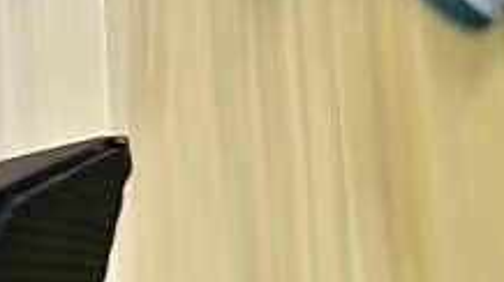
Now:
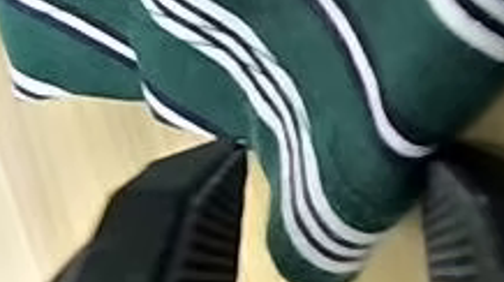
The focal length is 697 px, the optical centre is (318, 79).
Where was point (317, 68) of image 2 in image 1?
out of view
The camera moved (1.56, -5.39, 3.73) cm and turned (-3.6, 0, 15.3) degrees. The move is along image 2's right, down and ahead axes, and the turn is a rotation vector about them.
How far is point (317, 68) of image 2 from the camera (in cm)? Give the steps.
Match in image 1: out of view, so can't triangulate
Depth ≈ 9.5 cm
